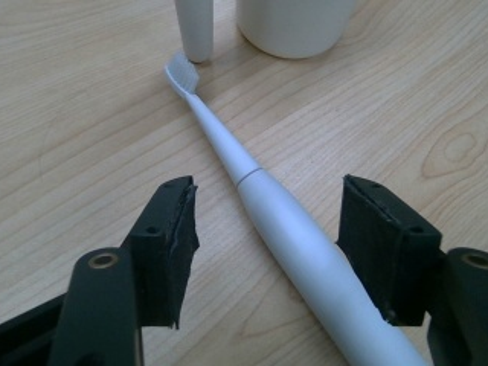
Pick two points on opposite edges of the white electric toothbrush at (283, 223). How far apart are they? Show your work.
True span ≈ 2.3 cm
Endpoints: (262, 240), (302, 209)
Span in pixels = √((302 − 262)² + (240 − 209)²) = 51 px
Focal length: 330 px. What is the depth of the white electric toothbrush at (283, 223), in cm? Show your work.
Distance = focal length × true span ÷ span in pixels = 330 × 2.3 ÷ 51 = 14.9 cm
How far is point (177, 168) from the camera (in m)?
0.173
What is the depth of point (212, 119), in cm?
17.4
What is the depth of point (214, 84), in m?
0.195
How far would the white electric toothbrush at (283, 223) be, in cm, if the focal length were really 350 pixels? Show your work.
Distance = focal length × true span ÷ span in pixels = 350 × 2.3 ÷ 51 = 15.8 cm
